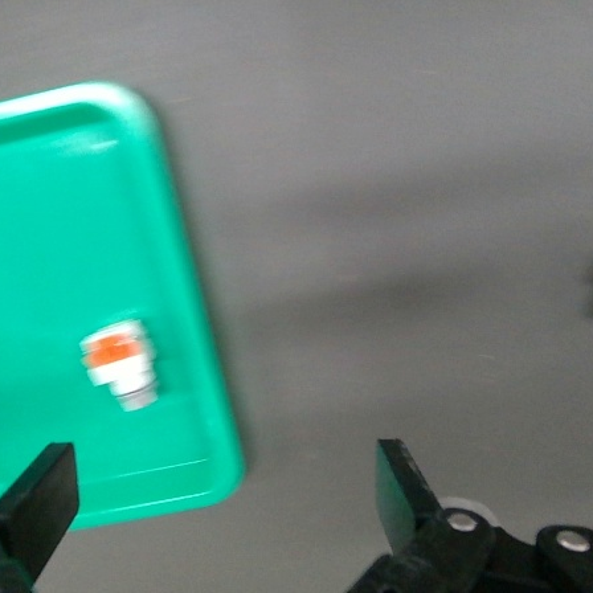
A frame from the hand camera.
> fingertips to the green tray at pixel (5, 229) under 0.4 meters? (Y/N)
Y.
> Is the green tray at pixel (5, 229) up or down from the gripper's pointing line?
Up.
